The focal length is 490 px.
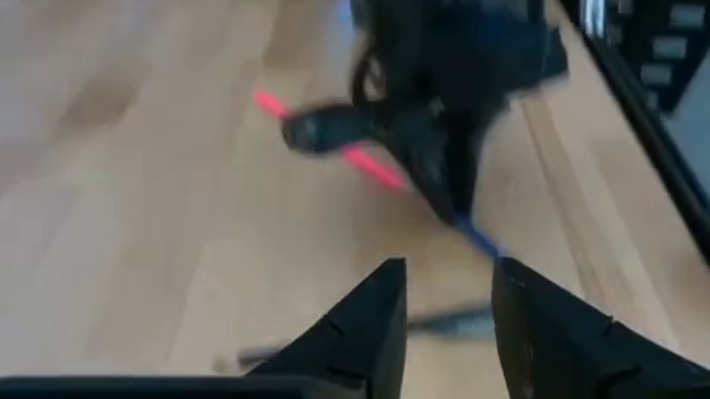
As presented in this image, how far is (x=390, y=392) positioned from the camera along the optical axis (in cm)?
8.2

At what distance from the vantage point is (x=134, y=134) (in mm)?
395

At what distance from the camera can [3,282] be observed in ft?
0.988

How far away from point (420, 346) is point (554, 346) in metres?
0.209

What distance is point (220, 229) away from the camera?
328 millimetres

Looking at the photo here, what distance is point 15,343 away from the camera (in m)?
0.274

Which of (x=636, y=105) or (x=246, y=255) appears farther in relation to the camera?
(x=636, y=105)

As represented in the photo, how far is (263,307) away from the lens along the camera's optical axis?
0.287m

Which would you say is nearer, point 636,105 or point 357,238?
point 357,238

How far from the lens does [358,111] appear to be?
0.883 ft

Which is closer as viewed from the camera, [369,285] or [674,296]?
[369,285]

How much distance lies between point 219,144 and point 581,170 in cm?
28.0

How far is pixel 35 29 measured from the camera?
507mm

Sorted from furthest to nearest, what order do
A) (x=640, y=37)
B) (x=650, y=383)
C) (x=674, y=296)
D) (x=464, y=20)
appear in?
(x=640, y=37), (x=674, y=296), (x=464, y=20), (x=650, y=383)

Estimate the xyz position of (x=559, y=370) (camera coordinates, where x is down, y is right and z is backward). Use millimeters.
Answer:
(24, 29, -66)

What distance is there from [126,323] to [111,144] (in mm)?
162

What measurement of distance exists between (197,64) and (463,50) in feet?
0.990

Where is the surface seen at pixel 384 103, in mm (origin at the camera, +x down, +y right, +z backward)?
(-56, 18, -287)

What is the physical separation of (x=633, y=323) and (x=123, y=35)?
0.505 meters

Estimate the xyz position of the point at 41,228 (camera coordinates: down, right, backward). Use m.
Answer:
(0.018, -0.197, -0.330)

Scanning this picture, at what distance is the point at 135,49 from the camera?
1.584 feet

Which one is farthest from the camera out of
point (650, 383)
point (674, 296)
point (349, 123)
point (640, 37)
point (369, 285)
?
point (640, 37)

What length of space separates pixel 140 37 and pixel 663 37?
0.630 m
